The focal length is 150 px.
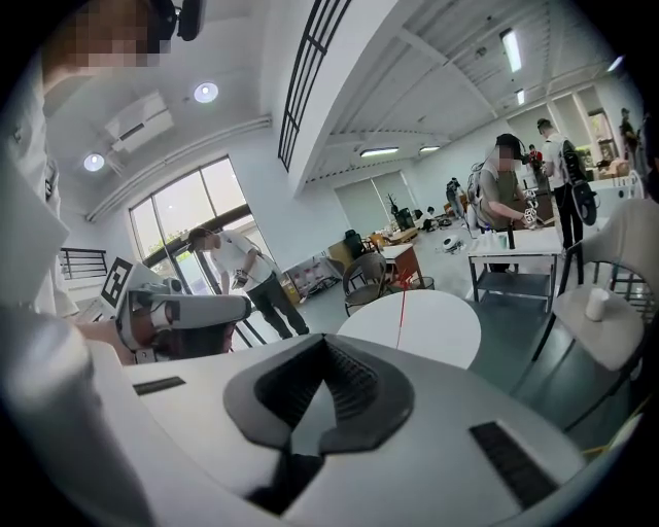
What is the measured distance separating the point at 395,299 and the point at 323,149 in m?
3.16

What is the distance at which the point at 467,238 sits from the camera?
2.85m

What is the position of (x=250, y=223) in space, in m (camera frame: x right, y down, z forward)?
(-2.101, -0.949, 3.950)

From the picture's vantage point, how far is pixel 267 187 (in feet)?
12.64

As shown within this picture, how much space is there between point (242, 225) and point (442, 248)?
504.8cm

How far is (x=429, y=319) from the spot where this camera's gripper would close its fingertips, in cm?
56.3

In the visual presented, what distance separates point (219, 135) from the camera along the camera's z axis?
291.6 cm

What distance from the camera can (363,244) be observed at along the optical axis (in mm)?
4646

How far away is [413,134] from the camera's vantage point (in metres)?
3.06

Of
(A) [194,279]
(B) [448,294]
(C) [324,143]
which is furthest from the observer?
(A) [194,279]

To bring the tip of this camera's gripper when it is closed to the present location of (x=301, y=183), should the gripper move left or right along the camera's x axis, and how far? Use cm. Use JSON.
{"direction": "left", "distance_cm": 61.1}

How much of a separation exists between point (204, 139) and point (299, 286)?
4474mm

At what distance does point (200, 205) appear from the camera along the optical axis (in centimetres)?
344.7

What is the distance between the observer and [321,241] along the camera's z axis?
4.33 metres

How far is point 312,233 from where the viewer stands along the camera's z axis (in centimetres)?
425.0

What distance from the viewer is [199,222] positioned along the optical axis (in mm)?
3438

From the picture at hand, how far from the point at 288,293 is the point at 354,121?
3.58 m

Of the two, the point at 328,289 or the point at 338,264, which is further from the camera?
the point at 328,289

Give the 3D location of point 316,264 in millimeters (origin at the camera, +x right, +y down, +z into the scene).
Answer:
(-273, 136, 3835)

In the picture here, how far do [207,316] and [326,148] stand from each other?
11.378 feet

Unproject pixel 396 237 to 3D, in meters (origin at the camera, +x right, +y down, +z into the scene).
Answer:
(2.137, -0.658, 4.541)

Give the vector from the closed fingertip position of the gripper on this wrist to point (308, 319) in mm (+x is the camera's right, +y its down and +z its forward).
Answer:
(-323, 997, 2449)

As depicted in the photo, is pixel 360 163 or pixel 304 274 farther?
pixel 360 163

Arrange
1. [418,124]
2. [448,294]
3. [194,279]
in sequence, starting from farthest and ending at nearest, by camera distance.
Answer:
[194,279] → [418,124] → [448,294]

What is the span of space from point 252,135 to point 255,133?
0.12m

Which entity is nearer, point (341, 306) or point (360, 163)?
point (341, 306)

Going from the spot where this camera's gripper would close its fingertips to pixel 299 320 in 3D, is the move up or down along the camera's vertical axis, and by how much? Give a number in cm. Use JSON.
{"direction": "down", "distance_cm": 78.3}
